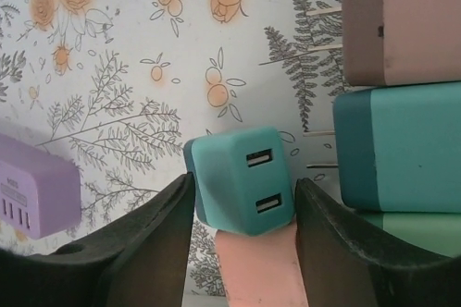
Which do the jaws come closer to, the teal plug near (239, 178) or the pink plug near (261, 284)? teal plug
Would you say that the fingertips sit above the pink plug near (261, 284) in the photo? yes
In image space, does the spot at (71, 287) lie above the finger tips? no
